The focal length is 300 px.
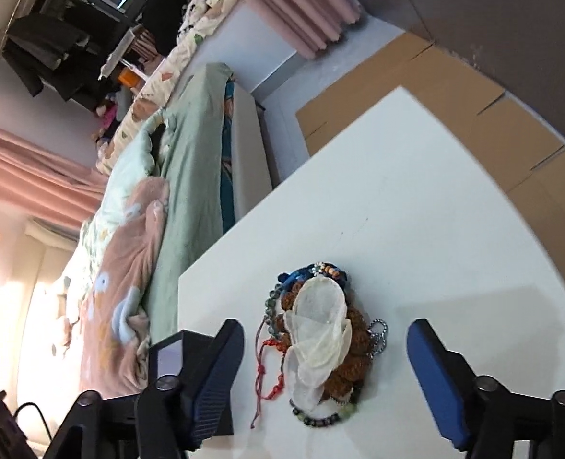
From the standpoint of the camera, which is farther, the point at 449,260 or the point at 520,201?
the point at 520,201

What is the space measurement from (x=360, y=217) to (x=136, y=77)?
6.204ft

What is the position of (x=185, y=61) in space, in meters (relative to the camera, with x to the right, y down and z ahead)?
(-0.580, -0.960, 1.435)

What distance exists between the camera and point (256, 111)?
56.53 inches

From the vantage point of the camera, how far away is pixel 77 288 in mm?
1206

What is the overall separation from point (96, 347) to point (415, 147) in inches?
26.92

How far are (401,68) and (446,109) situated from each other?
34.4 cm

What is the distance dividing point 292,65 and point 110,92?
68.14 inches

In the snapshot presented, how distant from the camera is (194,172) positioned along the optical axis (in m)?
0.738

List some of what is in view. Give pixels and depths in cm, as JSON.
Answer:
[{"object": "box", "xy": [170, 350], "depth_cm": 31.9}, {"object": "pouch", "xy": [318, 331], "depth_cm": 20.3}]

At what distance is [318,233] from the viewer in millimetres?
288

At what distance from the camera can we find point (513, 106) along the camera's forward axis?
1.886 ft

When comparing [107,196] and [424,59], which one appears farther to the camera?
[107,196]

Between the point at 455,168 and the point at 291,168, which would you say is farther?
the point at 291,168

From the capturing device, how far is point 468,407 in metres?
0.057

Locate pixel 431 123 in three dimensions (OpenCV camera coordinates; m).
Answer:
(0.133, -0.100, 0.233)

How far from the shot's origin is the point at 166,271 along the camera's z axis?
1.817 feet

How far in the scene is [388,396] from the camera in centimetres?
17.2
